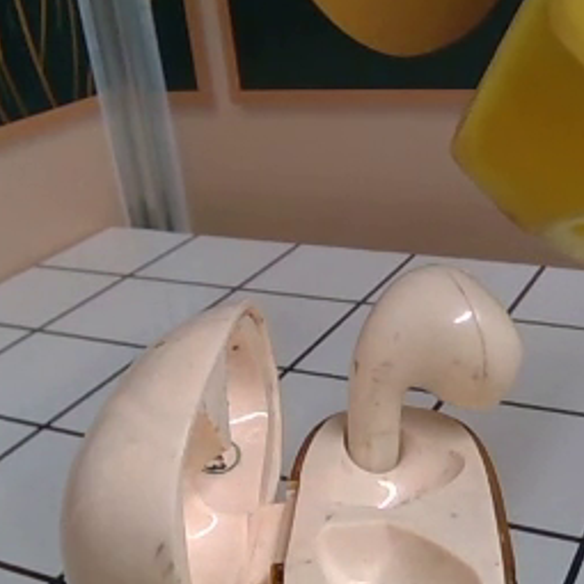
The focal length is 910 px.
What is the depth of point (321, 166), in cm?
76.1
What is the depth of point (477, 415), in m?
0.474
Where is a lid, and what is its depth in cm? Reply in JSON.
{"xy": [172, 521], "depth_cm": 6.8}
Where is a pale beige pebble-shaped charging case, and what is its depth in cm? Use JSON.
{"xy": [385, 564], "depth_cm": 8.8}
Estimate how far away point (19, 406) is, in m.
0.524
